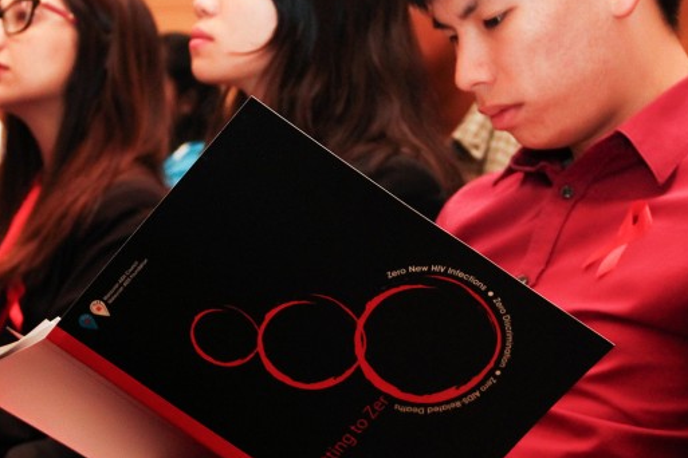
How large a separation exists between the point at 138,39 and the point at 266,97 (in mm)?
363

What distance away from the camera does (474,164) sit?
116 inches

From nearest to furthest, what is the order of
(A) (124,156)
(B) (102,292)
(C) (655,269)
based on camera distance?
(B) (102,292) < (C) (655,269) < (A) (124,156)

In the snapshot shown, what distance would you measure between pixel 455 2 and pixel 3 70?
1.18m

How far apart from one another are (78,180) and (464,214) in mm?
895

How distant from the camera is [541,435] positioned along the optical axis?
48.0 inches

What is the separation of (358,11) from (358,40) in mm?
52

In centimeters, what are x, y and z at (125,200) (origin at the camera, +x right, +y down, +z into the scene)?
(-36, -5, 210)

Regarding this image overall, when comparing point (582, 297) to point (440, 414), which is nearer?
point (440, 414)

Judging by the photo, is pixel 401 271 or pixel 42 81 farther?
pixel 42 81

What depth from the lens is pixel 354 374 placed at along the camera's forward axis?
3.31 ft

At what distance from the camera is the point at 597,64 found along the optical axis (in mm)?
1288

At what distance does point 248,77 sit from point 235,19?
0.32 ft

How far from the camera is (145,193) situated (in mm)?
2120

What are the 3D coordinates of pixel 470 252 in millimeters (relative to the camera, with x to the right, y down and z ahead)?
(93, 17, 960)

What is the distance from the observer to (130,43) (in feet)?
7.52

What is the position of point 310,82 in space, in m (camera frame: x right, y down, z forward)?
(-0.05, -0.24, 2.07)

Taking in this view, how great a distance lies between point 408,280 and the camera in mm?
982

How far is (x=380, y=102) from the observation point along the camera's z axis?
2088mm

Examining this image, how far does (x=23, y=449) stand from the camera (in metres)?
1.90

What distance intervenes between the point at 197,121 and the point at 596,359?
10.8ft

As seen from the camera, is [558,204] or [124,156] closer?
[558,204]

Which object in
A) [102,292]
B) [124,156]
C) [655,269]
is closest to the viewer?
[102,292]
